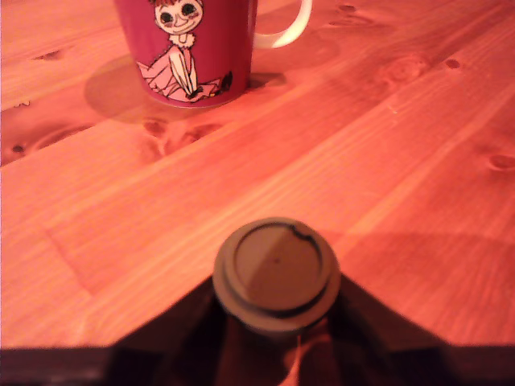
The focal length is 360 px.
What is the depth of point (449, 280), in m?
0.146
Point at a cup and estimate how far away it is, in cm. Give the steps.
Pixel: (278, 277)
Opposite edges: (233, 233), (319, 319)
Span in pixels = √((319 - 233)² + (319 - 233)²) = 122 px
Real span ≈ 3.2 cm
Distance from the camera = focal length · real span / span in pixels = 360 · 3.2 / 122 = 9.4 cm
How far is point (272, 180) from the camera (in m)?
0.178
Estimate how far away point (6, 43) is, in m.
0.258
